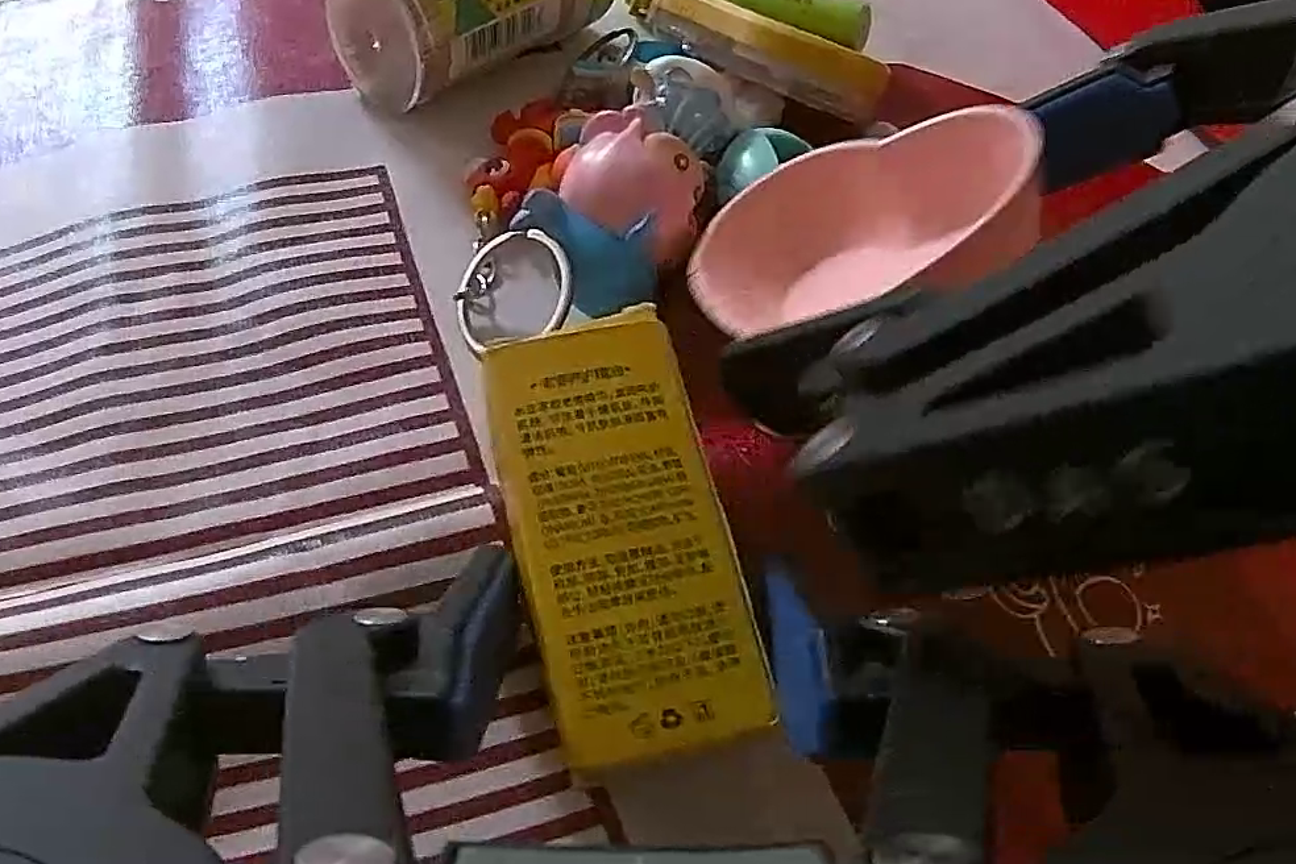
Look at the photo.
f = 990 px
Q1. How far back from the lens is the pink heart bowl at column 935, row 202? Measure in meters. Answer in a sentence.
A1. Looking through the camera, the pink heart bowl at column 935, row 202 is about 0.197 meters away.

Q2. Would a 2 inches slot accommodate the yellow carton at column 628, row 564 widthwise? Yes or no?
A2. yes

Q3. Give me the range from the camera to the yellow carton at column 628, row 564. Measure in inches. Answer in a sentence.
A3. The distance from the camera to the yellow carton at column 628, row 564 is 5.4 inches.

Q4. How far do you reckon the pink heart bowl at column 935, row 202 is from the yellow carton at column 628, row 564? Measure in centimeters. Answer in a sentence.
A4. The distance separating the pink heart bowl at column 935, row 202 and the yellow carton at column 628, row 564 is roughly 10.5 centimeters.

